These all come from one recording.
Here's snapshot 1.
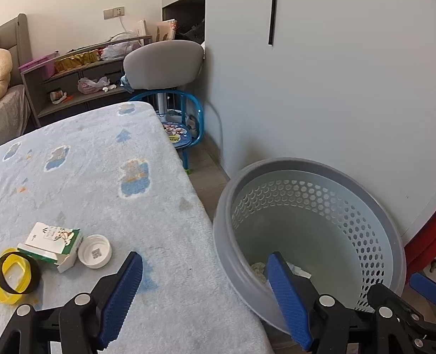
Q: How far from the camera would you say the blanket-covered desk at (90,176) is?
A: 30.9cm
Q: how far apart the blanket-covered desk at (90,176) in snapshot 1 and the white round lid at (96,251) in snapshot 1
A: 14.7cm
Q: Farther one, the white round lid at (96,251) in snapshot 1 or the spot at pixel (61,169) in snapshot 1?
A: the spot at pixel (61,169) in snapshot 1
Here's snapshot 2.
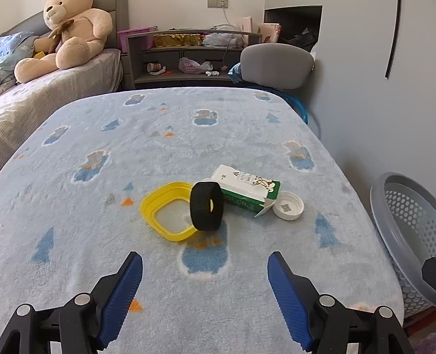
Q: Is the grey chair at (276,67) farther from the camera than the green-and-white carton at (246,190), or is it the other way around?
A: the grey chair
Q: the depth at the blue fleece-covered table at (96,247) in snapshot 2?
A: 20.0cm
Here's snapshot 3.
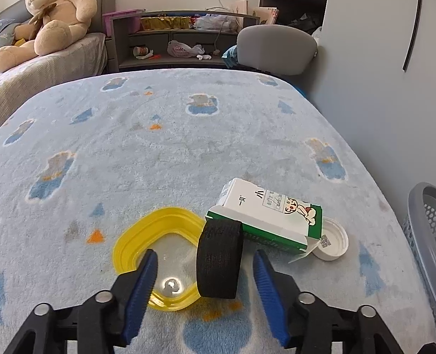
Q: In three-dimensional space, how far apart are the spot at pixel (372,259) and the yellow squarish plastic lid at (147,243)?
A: 20.7cm
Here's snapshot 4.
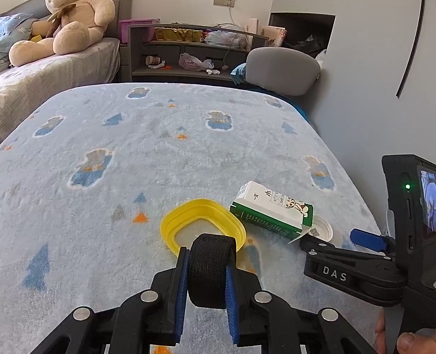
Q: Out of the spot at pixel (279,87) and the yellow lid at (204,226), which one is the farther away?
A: the spot at pixel (279,87)
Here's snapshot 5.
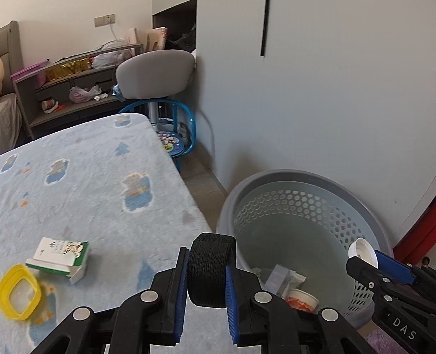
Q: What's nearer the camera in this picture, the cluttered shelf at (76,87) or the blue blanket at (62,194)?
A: the blue blanket
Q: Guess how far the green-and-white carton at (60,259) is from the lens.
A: 18.7cm
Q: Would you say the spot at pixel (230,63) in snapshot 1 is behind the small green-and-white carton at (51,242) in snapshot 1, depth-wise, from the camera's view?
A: yes
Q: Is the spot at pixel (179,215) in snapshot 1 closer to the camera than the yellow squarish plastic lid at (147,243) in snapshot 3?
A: no
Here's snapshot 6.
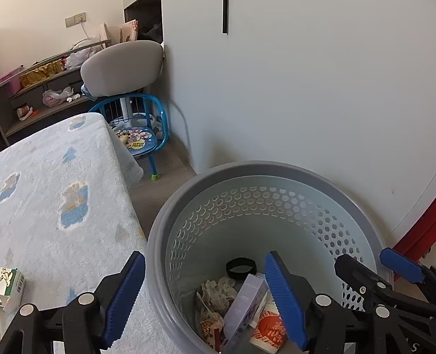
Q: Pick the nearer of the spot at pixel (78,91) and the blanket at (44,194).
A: the blanket at (44,194)
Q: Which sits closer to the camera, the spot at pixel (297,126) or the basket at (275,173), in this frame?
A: the basket at (275,173)
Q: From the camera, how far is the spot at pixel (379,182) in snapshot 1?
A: 32.6cm
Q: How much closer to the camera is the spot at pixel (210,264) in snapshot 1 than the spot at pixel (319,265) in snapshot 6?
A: 8.4cm
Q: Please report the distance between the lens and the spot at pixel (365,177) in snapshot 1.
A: 35.5cm
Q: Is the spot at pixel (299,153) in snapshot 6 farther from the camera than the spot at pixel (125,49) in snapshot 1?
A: no
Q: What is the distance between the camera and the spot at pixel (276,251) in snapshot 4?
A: 20.9cm
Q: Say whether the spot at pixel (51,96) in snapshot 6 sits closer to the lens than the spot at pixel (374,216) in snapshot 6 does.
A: no
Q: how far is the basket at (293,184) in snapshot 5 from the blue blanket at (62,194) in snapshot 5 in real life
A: 39.9cm
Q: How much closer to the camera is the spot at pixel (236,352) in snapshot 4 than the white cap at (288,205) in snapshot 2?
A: 13.6cm
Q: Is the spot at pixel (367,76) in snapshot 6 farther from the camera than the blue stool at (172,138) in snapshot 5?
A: no
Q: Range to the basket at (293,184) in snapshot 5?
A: 36.0cm
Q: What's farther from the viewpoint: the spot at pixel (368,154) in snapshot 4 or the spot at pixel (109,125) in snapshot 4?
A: the spot at pixel (368,154) in snapshot 4
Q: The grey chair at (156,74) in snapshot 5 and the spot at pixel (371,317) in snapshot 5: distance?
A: 100.2cm
